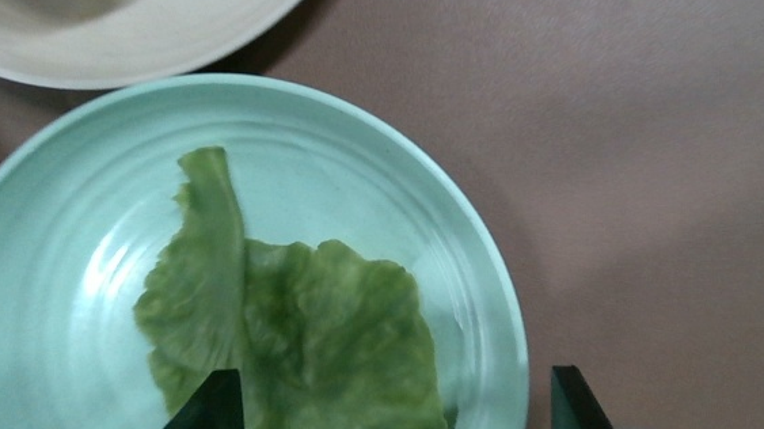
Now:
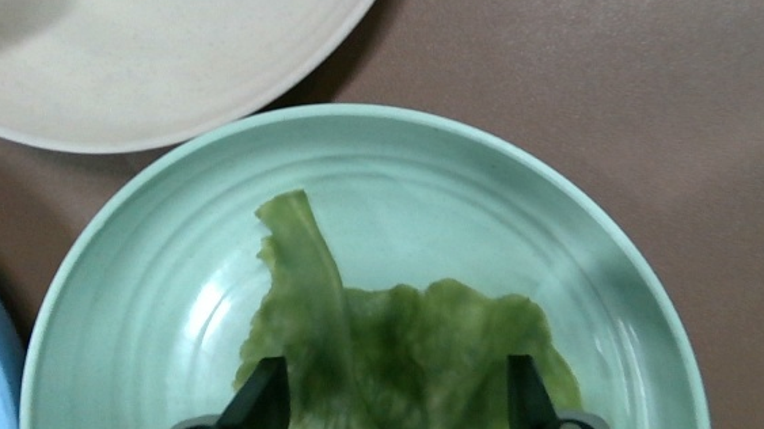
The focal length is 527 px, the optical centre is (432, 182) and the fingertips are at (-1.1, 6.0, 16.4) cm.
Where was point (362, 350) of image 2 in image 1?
[255, 294]
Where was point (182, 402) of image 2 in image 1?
[85, 324]
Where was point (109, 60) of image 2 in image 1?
[62, 5]
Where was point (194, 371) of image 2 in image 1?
[101, 297]
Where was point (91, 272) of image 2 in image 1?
[17, 190]
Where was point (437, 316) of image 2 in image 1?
[322, 271]
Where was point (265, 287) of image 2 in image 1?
[176, 226]
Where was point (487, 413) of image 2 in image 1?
[355, 362]
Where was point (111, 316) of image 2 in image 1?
[30, 236]
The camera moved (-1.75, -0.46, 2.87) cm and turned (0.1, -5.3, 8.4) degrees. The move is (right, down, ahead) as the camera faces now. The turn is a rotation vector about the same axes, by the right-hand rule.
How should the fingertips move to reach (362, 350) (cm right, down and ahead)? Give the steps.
Same point in image 1: (255, 294)
Lens distortion: small
Corrected for the turn = (255, 294) rotated by (-0.1, 5.3, -8.4) degrees = (325, 313)
Disparity in x = 325 − 362 = -37 px
Pixels from centre = 325 − 432 = -107 px
Depth = (focal length × move right − pixels from centre × move ahead) / disparity = (527 × (-1.75) − (-107) × 2.87) / (-37) = (-922.25 − (-307.09)) / (-37) = -615.16 / (-37) = 16.6 cm
Right of the camera = (x − centre x) × depth / focal length = (362 − 432) × 16.6 / 527 = -2.2 cm
Down from the camera = (y − centre y) × depth / focal length = (350 − 182) × 16.6 / 527 = 5.3 cm
From the fingertips = (right, down, depth) − fingertips = (-2.2, 5.3, 16.6) − (-1.1, 6.0, 16.4) = (-1.1, -0.7, 0.2) cm
Between the fingers? yes
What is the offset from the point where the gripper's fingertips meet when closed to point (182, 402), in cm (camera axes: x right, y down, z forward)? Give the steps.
Same point in image 1: (85, 324)
Lens distortion: small
Corrected for the turn = (85, 324) rotated by (-0.1, 5.3, -8.4) degrees = (173, 361)
Disparity in y = 361 − 402 = -41 px
Pixels from centre = 361 − 182 = 179 px
Depth = (focal length × move down − pixels from centre × move ahead) / disparity = (527 × (-0.46) − 179 × 2.87) / (-41) = (-242.42 − 513.73) / (-41) = -756.15 / (-41) = 18.4 cm
Right of the camera = (x − centre x) × depth / focal length = (182 − 432) × 18.4 / 527 = -8.7 cm
Down from the camera = (y − centre y) × depth / focal length = (402 − 182) × 18.4 / 527 = 7.7 cm
From the fingertips = (right, down, depth) − fingertips = (-8.7, 7.7, 18.4) − (-1.1, 6.0, 16.4) = (-7.6, 1.7, 2.0) cm
Between the fingers? no
